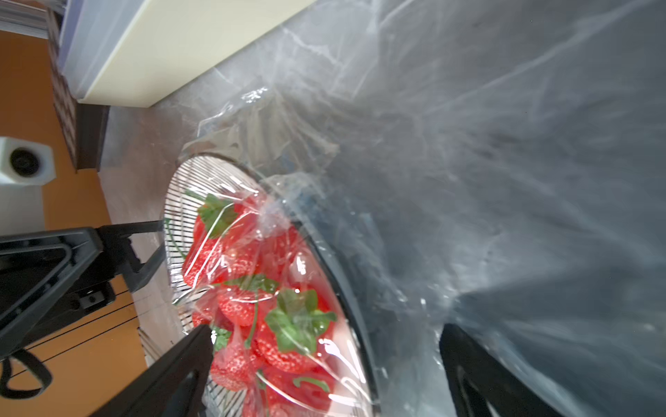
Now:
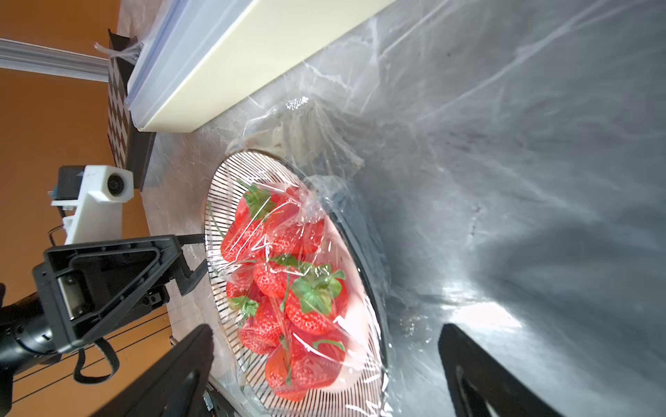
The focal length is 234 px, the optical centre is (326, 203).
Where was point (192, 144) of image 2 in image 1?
[151, 121]
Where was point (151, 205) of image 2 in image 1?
[109, 188]
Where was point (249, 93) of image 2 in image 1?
[214, 63]
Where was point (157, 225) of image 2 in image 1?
[117, 211]
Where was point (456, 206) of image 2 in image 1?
[468, 225]
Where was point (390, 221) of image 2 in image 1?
[383, 235]
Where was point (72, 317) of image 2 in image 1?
out of view
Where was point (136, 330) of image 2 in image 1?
[98, 323]
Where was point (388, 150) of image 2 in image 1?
[386, 148]
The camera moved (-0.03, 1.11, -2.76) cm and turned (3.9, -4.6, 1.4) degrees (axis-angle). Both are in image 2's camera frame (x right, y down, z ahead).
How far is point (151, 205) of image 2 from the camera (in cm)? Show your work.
Match in image 1: (109, 188)
Lens distortion: small
With the camera's turn undone = (109, 188) rotated by (-3.9, 4.6, -1.4) degrees = (142, 209)
Disparity in x = 142 − 151 = -9 px, too small to triangulate
Depth ≈ 56.7 cm
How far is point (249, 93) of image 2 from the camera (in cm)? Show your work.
Match in image 1: (214, 63)
Lens distortion: small, but non-square pixels can throw off triangulation
Depth ≈ 20.7 cm
